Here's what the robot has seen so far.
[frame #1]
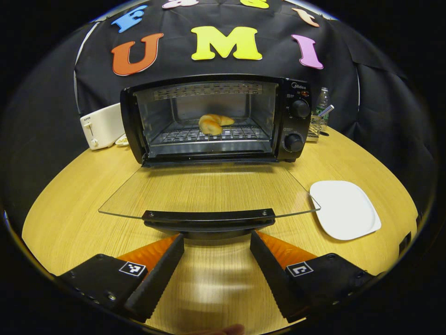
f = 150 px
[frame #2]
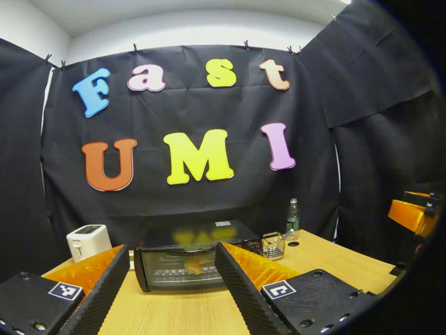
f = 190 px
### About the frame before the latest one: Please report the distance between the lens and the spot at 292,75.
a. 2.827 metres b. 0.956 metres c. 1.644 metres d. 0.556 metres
d.

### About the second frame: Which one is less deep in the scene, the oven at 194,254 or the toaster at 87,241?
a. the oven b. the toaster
a.

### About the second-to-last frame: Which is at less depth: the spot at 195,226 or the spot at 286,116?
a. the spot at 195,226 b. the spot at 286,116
a.

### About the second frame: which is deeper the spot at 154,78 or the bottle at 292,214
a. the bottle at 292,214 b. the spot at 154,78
b.

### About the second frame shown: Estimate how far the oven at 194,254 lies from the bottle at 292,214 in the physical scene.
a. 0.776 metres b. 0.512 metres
b.

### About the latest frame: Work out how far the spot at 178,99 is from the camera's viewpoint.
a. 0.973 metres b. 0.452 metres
a.

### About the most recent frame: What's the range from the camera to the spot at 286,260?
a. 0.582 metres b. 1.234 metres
a.

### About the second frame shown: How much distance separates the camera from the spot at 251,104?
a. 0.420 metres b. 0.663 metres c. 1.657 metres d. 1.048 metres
d.

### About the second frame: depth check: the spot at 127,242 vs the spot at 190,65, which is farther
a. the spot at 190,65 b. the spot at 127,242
a.

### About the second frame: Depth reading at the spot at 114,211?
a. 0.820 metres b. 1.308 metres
a.

